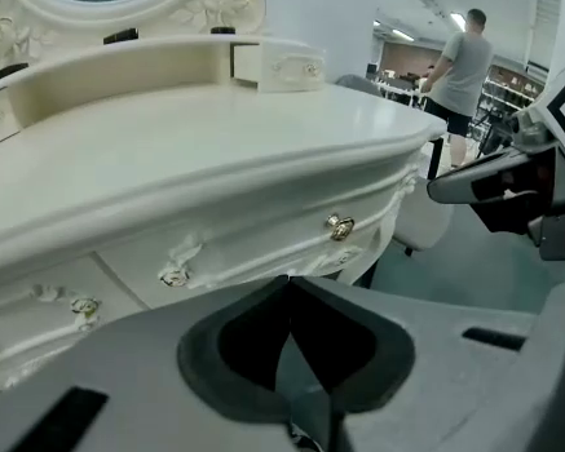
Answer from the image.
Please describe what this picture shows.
The picture shows an ornate cream-coloured dresser viewed from behind a gripper, with a robotic arm at the right and a person in a grey shirt and dark shorts standing in the background.
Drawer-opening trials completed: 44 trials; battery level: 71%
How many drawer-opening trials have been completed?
A total of 44 trials have been completed.
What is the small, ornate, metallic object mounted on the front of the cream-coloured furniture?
It is a drawer knob.
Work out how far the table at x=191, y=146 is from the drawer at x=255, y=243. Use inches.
3.6 in
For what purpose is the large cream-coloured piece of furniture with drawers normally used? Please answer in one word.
Storage
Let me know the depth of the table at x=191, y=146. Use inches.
4.6 in
